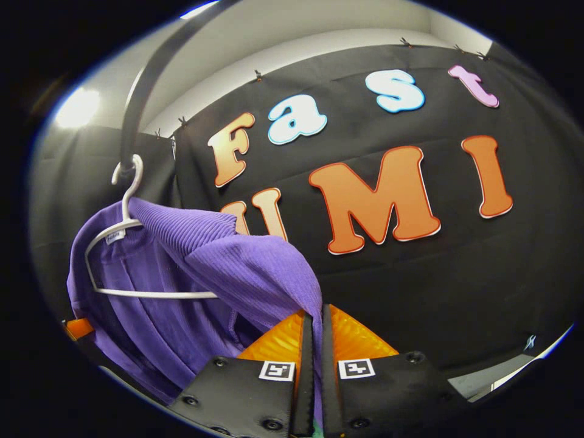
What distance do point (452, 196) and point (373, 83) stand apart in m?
0.601

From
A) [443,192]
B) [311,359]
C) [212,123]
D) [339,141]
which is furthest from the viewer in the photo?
[212,123]

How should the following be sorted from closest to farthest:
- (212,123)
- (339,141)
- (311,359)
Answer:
(311,359) < (339,141) < (212,123)

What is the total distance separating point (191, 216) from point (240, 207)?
66.3 cm

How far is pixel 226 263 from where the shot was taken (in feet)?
0.442

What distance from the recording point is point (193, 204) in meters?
0.968

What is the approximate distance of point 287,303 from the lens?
0.440 feet

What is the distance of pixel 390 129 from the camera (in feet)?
1.794

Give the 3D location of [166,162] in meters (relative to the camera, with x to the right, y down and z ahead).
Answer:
(-0.785, -0.394, 0.968)

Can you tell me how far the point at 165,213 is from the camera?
0.503 ft

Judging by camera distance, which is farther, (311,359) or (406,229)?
(406,229)

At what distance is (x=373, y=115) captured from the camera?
574 millimetres

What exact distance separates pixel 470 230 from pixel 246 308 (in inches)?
27.52

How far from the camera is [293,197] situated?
27.20 inches

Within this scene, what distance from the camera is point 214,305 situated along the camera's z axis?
19.5cm

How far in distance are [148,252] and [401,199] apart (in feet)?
2.101

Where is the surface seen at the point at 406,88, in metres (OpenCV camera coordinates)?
(0.432, -0.607, 0.499)

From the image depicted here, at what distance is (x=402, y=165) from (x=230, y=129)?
80.0cm

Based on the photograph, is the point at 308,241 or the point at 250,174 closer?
the point at 308,241

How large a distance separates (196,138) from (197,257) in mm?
1131

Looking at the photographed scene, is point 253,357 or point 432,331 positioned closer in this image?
point 253,357

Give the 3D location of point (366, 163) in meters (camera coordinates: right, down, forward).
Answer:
(0.243, -0.212, 0.583)

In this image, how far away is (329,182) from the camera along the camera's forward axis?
24.94 inches
